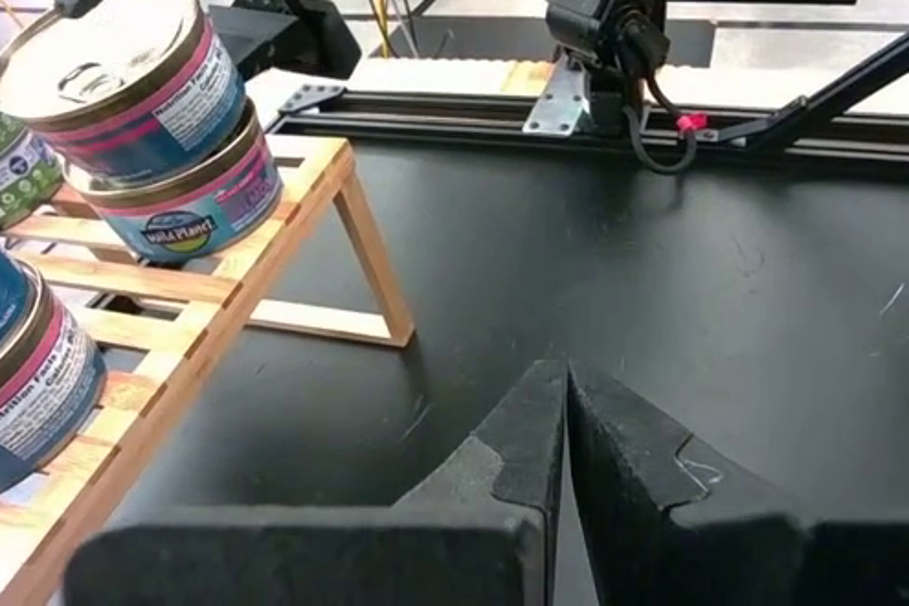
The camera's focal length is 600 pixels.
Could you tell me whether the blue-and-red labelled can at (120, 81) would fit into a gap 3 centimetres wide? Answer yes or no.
No

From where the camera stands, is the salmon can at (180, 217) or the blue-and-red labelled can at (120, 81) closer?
blue-and-red labelled can

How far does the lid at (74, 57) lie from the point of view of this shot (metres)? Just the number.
0.236

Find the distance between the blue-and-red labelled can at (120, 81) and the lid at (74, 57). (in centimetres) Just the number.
3.8

